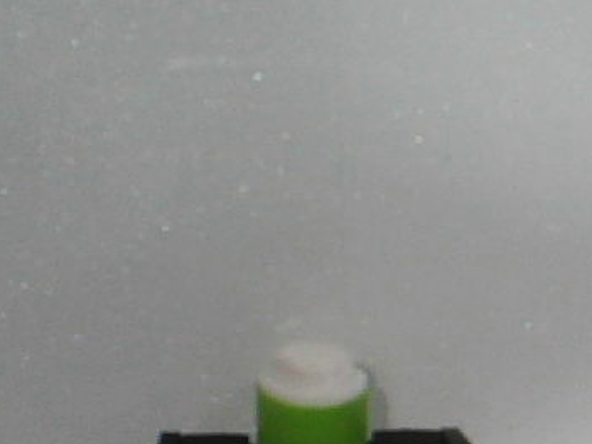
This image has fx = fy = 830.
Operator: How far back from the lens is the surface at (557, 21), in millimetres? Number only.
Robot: 106
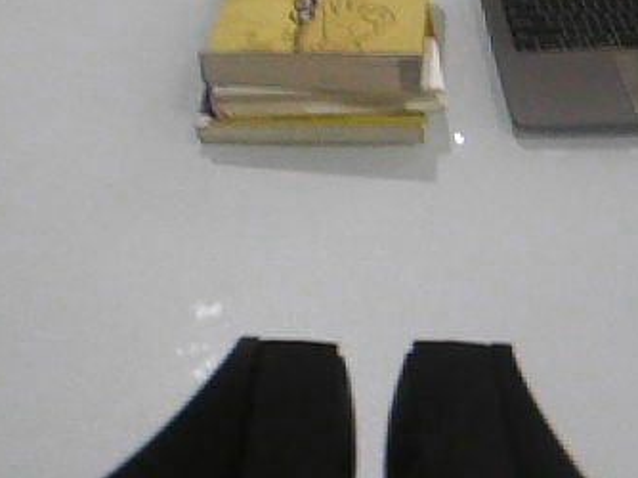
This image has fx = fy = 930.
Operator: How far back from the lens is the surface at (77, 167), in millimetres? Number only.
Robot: 624
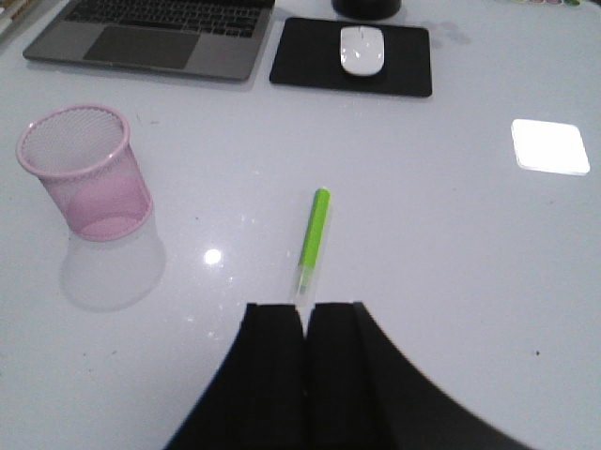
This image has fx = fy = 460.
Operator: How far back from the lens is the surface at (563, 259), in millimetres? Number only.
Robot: 440
